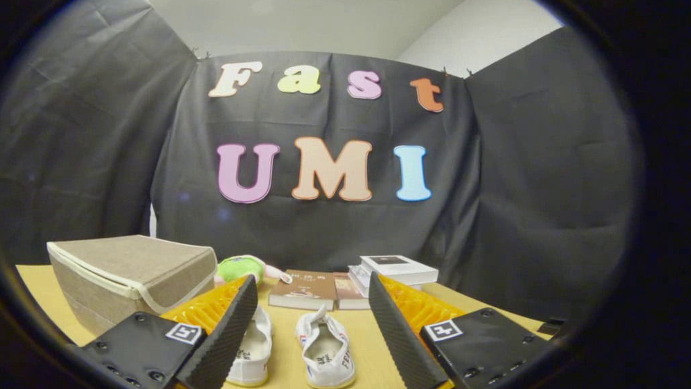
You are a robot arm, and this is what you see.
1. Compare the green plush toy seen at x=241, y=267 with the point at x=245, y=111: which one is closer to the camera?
The green plush toy seen at x=241, y=267.
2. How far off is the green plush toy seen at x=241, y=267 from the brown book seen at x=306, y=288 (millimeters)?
Roughly 192 mm.
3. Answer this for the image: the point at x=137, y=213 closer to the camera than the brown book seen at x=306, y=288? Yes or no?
No.
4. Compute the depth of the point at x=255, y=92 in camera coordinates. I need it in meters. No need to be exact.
Roughly 1.04 m.
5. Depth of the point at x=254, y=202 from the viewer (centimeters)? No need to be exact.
Roughly 97 cm.
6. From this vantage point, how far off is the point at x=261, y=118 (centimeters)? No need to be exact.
Roughly 102 cm.
